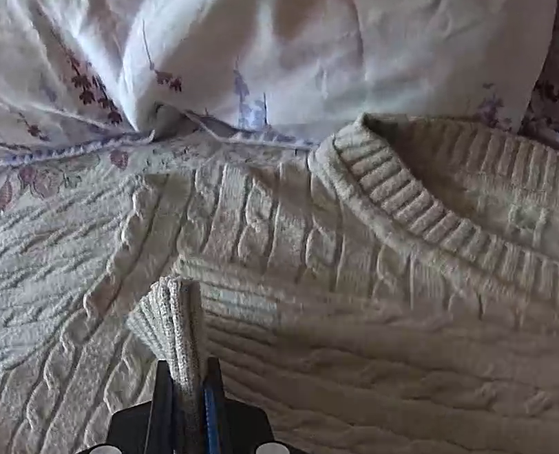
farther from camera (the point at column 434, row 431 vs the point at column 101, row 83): the point at column 101, row 83
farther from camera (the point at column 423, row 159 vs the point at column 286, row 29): the point at column 423, row 159
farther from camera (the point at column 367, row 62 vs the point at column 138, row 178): the point at column 138, row 178
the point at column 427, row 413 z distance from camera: 12.2 cm
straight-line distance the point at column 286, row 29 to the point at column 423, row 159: 7.9 cm
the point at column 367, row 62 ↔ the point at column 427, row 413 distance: 12.8 cm
